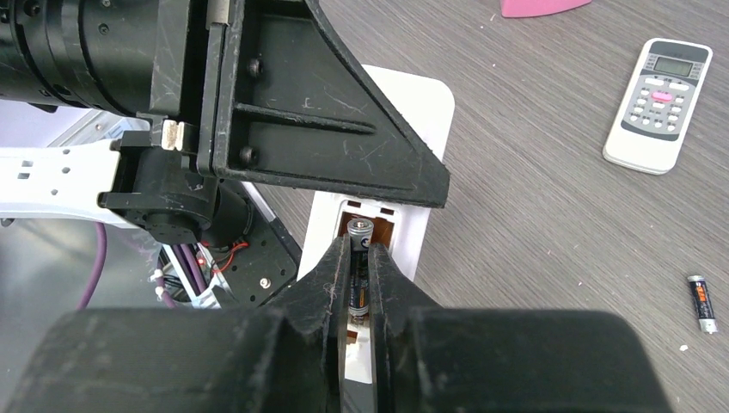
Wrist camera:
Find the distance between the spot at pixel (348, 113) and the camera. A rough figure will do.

5 inches

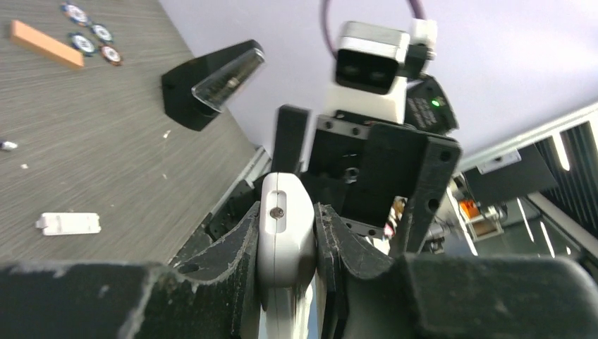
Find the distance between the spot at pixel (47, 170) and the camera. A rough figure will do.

13 inches

